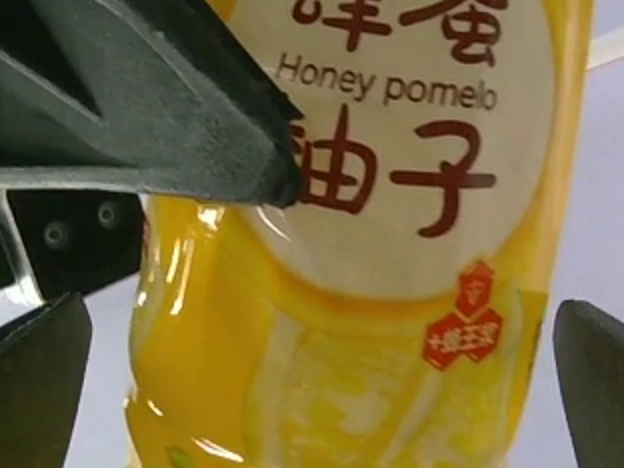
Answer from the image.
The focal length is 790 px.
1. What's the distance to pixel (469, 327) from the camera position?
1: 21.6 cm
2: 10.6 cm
2: 10.6 cm
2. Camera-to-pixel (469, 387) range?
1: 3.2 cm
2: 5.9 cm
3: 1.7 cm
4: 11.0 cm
4: 11.0 cm
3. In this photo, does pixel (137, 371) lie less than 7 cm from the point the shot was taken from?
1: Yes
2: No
2: No
